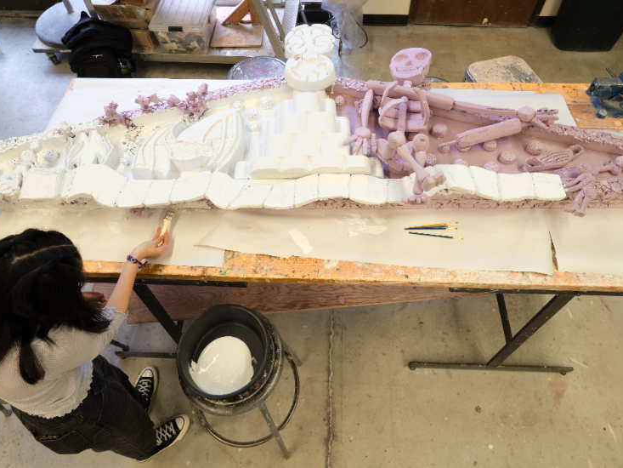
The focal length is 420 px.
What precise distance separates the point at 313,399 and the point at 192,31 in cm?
348

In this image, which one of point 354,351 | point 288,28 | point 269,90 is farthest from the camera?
point 288,28

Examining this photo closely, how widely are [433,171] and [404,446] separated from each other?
1.68 meters

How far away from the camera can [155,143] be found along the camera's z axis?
213cm

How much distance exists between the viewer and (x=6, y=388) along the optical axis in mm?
1383

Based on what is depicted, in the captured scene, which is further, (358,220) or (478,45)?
(478,45)

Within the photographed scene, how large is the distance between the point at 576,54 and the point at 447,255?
411 cm

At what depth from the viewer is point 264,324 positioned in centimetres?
197

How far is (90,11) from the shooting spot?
3982 mm

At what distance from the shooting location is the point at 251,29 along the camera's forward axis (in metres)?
4.30

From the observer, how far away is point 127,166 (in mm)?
2123

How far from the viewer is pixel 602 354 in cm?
279

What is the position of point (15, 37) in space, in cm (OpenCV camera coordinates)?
(-358, -238, 498)

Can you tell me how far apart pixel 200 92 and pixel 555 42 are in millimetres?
4405

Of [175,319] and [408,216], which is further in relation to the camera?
[175,319]

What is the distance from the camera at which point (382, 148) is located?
1888 millimetres

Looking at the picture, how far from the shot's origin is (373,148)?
6.30 feet

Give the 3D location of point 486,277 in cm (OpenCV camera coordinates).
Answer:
(79, 20, 189)

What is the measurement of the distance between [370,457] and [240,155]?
6.17 ft

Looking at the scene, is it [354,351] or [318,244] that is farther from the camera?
[354,351]

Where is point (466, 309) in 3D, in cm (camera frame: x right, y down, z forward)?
(110, 54, 298)

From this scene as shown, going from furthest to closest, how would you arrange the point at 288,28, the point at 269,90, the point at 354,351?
the point at 288,28 → the point at 354,351 → the point at 269,90

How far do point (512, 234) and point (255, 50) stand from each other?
3234 millimetres
